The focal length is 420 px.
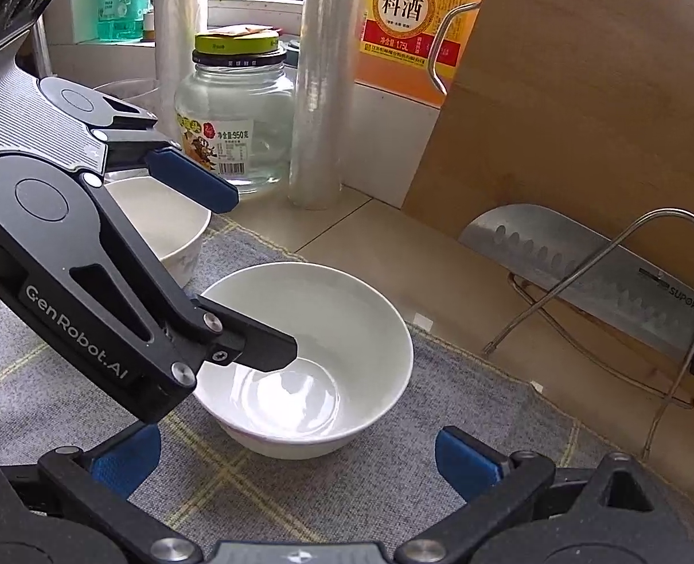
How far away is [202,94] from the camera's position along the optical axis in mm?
317

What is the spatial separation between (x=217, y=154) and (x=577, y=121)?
0.279m

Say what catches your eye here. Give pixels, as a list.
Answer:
- glass jar (234, 117)

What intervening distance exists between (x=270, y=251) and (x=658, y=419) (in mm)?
329

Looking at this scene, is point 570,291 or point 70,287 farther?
point 570,291

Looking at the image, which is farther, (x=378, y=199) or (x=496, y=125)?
(x=378, y=199)

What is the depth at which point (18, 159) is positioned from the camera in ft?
0.309

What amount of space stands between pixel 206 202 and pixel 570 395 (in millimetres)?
261

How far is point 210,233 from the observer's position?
1.067 feet

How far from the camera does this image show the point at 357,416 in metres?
0.202

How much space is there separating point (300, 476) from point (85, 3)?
77.3 centimetres

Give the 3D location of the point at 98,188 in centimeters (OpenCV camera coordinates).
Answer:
(-7.9, -3.2, 11.9)

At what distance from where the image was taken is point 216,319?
123 mm

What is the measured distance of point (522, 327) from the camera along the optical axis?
30.1 cm

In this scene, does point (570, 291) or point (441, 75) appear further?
point (441, 75)

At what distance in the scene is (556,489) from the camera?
0.077 m

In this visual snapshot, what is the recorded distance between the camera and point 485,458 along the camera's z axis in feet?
0.318

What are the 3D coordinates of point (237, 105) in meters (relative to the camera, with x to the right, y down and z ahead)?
(-0.085, -0.146, 0.320)
